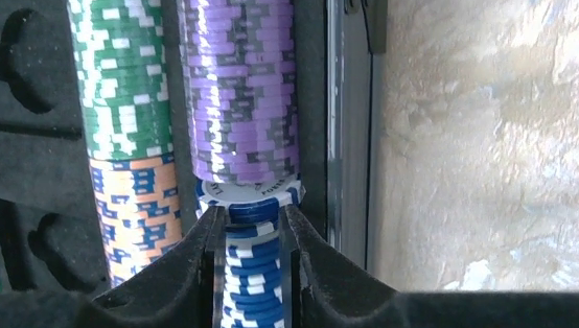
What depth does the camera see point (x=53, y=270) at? 0.261 m
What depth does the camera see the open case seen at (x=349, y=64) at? 0.141 m
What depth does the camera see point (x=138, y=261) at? 0.176 m
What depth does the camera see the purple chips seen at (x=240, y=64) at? 0.133 m
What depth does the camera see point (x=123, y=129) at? 0.161 m
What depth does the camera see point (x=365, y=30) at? 0.152 m
